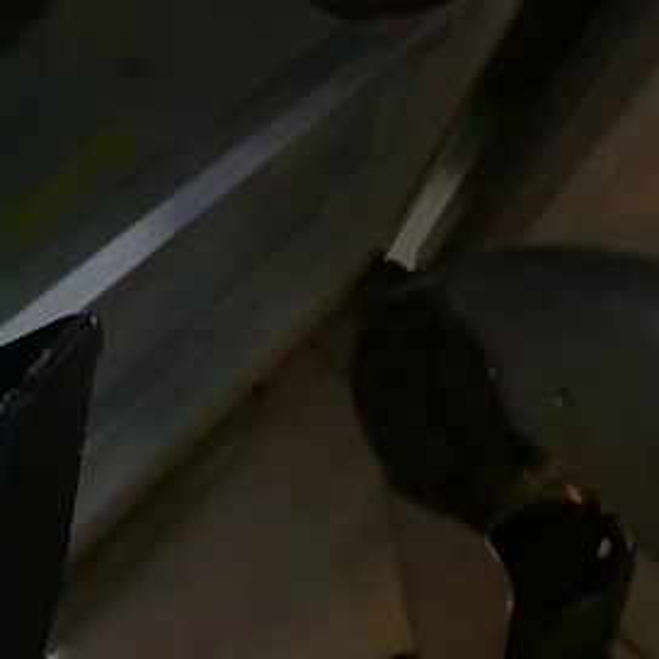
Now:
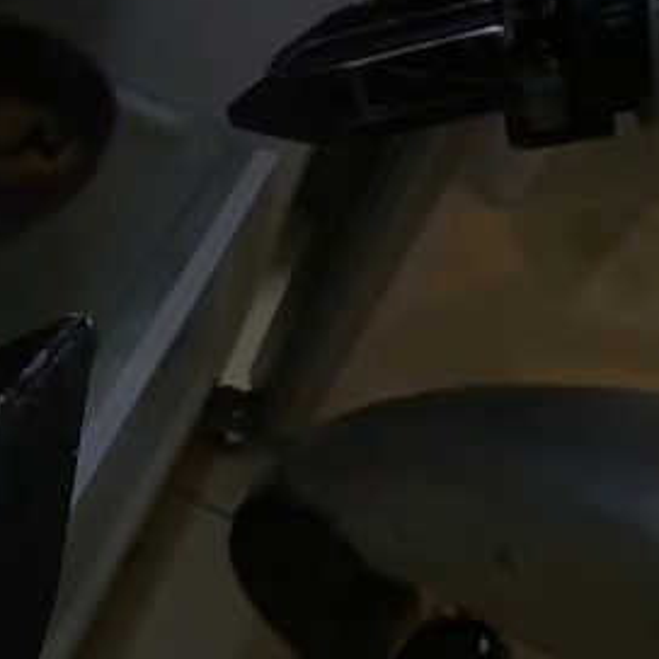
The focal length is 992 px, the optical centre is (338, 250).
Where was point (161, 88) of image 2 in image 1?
out of view
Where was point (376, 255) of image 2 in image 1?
[580, 117]
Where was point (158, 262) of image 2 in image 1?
[346, 49]
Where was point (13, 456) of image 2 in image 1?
on the gripper
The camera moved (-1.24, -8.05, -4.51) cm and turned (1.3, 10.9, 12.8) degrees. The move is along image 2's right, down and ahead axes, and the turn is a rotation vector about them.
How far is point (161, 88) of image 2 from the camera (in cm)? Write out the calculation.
Match in image 1: out of view, so can't triangulate
Depth ≈ 54.0 cm
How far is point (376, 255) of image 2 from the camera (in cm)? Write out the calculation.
Match in image 1: (580, 117)
Lens distortion: small
Without the rotation = (580, 117) rotated by (-1.3, -10.9, -12.8) degrees = (356, 115)
Disparity in y = 115 - 255 = -140 px
Pixels from centre = 115 - 250 = -135 px
Depth = (focal length * move down - pixels from centre * move ahead) / disparity = (992 * (-8.05) - (-135) * (-4.51)) / (-140) = (-7985.6 - 608.85) / (-140) = -8594.45 / (-140) = 61.4 cm
